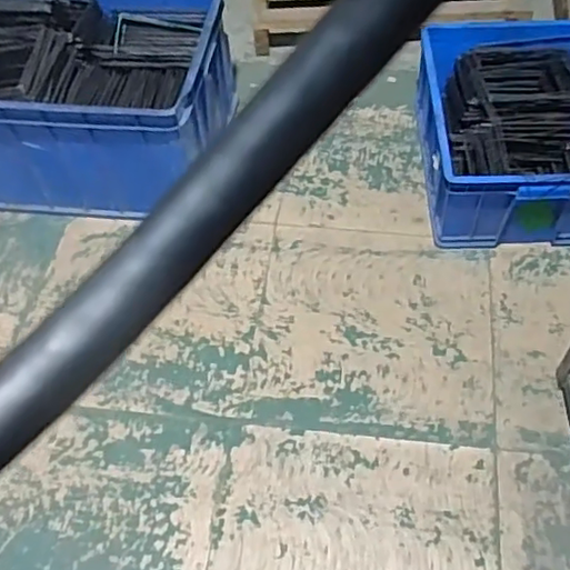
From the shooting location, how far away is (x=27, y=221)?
1.613 m

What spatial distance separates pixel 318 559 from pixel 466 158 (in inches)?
35.27

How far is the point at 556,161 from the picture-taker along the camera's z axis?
153.7cm

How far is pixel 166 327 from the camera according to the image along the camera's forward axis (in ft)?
4.695

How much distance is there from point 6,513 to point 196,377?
404 mm

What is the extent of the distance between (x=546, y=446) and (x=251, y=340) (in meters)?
0.606

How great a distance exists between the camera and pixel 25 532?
1.212 m

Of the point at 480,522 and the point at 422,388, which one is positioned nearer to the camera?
the point at 480,522

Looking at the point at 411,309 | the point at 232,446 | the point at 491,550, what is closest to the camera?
the point at 491,550

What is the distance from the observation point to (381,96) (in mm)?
1761

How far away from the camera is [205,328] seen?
55.77 inches

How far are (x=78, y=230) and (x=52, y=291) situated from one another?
0.182 meters

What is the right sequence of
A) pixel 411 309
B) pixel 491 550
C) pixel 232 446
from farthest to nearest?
1. pixel 411 309
2. pixel 232 446
3. pixel 491 550

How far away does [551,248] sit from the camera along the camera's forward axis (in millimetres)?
1469

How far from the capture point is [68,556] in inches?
46.82

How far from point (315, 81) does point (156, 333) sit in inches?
32.24

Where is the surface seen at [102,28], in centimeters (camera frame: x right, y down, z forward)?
(-42.2, -59.8, 157.3)

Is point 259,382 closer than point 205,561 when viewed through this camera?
No

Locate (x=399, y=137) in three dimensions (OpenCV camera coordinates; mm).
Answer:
(295, -380, 1695)

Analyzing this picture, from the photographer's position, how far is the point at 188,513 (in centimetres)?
121.4

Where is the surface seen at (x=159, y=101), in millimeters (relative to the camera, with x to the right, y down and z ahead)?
(-269, -396, 1456)

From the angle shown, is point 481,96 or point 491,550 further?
point 481,96

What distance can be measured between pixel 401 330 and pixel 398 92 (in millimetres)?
712
